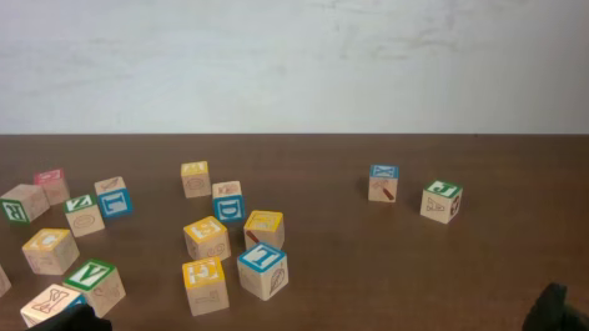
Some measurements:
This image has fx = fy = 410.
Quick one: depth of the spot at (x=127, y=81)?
62.2 centimeters
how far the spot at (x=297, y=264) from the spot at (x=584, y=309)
23.0 centimeters
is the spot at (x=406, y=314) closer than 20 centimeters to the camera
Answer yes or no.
no
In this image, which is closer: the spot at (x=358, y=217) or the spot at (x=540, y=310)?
the spot at (x=540, y=310)
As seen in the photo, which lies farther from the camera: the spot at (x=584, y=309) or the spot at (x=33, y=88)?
the spot at (x=33, y=88)
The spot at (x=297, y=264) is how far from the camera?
36.5 centimeters
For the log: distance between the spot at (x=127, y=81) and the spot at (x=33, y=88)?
16.0 centimeters
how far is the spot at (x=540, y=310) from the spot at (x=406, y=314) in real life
23.9 centimeters
